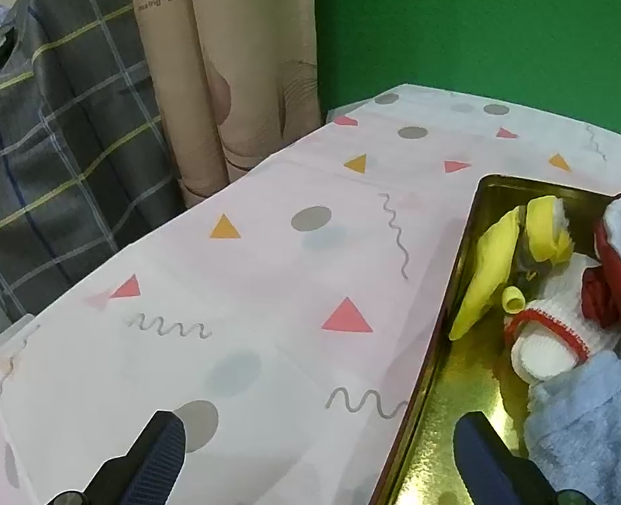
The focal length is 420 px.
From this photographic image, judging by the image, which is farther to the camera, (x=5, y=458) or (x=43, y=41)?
(x=43, y=41)

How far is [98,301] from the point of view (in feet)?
0.935

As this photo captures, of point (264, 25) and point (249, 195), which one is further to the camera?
point (264, 25)

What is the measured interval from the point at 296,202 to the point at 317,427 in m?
0.199

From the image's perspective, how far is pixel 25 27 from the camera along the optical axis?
1.595 feet

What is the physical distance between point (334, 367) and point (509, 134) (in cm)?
32.2

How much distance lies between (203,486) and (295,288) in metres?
0.132

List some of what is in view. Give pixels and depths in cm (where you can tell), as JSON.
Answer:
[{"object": "blue towel", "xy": [592, 449], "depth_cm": 11.4}, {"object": "curtain", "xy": [221, 17], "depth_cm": 38.2}, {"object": "yellow toy", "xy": [508, 253], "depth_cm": 18.0}, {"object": "plaid-covered seat", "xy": [52, 119], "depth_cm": 50.5}, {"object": "gold tray", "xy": [430, 408]}]

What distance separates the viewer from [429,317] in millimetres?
224

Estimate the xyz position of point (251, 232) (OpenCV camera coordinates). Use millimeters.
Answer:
(-45, -15, 317)

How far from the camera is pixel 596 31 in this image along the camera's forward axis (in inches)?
13.07

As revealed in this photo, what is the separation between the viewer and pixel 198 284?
0.917 feet

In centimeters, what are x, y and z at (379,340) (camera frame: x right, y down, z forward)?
(3.7, 4.7, 21.7)

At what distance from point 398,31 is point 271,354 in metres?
0.493

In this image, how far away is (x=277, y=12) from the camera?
45.5cm

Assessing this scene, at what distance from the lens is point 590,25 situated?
1.095 feet

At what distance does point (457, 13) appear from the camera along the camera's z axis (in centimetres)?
44.3
